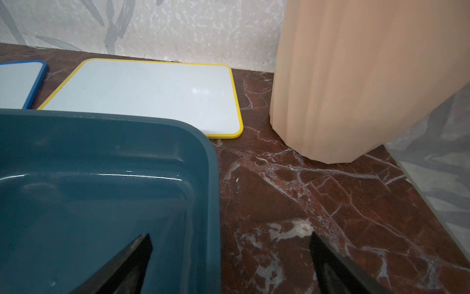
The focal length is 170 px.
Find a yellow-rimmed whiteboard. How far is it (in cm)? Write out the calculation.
Location: (188, 93)
Opposite edges: (53, 92), (237, 102)
Span in pixels = √((237 − 53)² + (102 − 92)²) = 184 px
Physical span ≈ 30.3 cm
Depth = focal length × physical span / span in pixels = 170 × 30.3 / 184 = 28.0 cm
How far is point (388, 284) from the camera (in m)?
0.155
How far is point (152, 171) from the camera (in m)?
0.186
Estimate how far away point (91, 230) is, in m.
0.154
